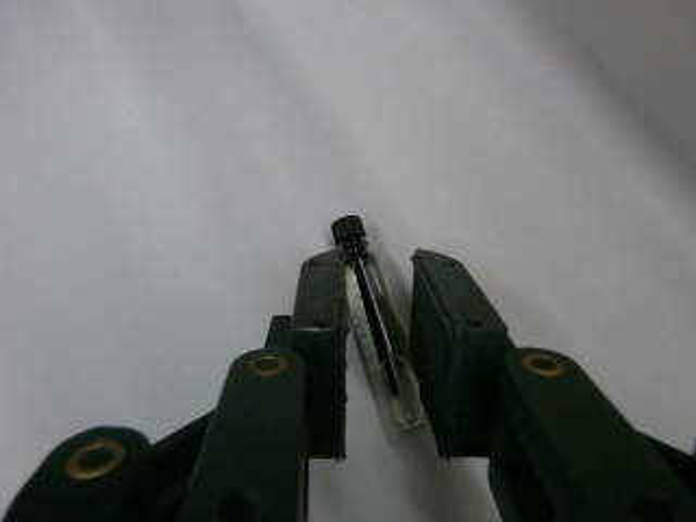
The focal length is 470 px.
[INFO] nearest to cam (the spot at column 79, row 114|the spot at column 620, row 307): The spot at column 620, row 307
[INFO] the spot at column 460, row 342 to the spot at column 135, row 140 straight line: 4 in
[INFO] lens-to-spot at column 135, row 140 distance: 5 in
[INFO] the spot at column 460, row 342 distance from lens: 3 in
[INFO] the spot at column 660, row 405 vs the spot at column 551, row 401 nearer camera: The spot at column 551, row 401
